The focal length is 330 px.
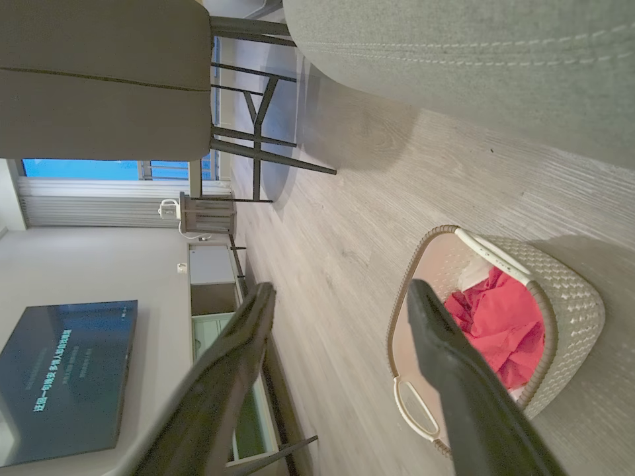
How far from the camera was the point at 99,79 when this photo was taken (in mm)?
759

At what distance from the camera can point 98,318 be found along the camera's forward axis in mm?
2405

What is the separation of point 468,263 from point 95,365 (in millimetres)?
2370

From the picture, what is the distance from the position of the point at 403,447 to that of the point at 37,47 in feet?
3.978

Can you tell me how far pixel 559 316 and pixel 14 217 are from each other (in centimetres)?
444.5

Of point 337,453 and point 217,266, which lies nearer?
point 337,453

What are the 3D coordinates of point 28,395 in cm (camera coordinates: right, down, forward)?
(-160.5, 87.4, 184.1)

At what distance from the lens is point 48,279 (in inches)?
110.40

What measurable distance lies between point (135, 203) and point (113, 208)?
224mm

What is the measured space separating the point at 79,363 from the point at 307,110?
2065 millimetres

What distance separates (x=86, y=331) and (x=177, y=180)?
77.89 inches

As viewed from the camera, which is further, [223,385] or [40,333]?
[40,333]

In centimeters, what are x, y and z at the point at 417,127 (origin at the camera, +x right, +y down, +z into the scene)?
(21.5, -23.9, 68.9)

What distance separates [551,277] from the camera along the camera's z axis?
330mm

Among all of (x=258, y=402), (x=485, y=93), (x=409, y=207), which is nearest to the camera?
(x=485, y=93)

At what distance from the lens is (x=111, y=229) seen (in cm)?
360.5

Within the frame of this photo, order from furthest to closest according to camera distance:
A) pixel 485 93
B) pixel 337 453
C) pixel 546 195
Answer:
pixel 337 453, pixel 546 195, pixel 485 93

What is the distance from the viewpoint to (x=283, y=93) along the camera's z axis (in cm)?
169.5

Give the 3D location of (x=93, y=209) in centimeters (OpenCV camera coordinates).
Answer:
(-230.6, -29.1, 345.9)

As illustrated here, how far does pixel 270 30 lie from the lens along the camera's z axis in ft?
2.932

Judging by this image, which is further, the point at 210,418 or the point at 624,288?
the point at 624,288

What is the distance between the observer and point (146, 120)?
852 mm

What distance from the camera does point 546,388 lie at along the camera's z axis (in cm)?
31.3
